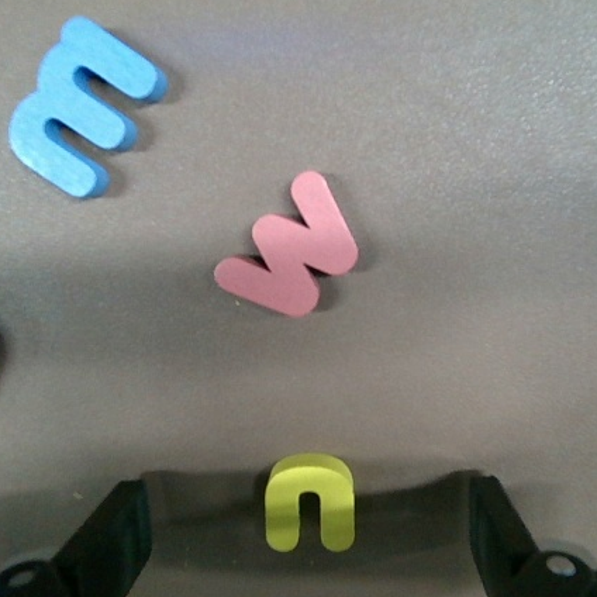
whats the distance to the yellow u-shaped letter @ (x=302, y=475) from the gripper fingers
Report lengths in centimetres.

3 centimetres.

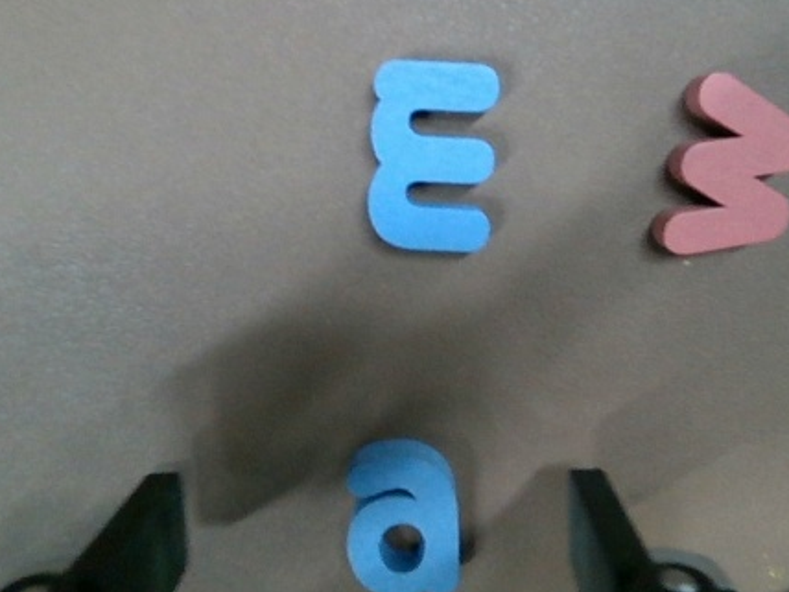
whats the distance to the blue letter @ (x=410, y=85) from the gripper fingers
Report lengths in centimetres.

9 centimetres.

